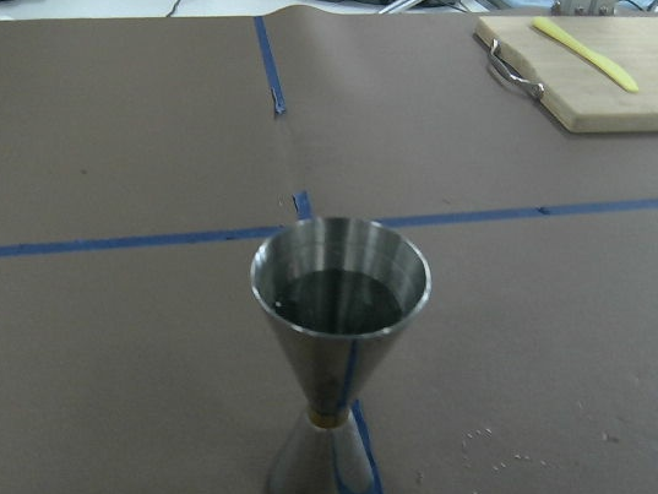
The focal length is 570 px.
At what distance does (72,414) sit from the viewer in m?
0.245

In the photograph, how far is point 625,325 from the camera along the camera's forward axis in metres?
0.301

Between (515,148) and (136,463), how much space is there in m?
0.349

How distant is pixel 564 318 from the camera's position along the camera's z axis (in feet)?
0.995

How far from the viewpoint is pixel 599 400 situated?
26.4cm

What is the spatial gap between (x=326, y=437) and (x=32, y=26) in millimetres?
584

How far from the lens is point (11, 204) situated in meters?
0.359

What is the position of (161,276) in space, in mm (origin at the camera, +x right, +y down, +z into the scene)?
(-93, 16, 314)

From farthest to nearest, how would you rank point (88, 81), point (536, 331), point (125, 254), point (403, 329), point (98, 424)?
1. point (88, 81)
2. point (125, 254)
3. point (536, 331)
4. point (98, 424)
5. point (403, 329)

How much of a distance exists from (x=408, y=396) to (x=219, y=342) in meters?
0.095

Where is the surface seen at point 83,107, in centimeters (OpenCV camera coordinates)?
(-19.9, -11.3, 46.2)

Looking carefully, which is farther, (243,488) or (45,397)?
(45,397)

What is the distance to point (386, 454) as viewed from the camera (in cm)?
23.7

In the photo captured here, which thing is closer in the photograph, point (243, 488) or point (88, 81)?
point (243, 488)

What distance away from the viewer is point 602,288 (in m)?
0.323

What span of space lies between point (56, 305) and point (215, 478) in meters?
0.133

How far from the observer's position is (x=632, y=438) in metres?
0.248

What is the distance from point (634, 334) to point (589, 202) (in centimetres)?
12.0

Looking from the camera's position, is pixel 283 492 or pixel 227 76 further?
pixel 227 76

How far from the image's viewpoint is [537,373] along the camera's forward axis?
0.274 metres

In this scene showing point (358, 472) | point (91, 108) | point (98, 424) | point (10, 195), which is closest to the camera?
point (358, 472)

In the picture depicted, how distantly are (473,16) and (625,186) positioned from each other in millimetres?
357

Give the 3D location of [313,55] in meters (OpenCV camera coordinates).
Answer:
(-0.016, -0.189, 0.567)
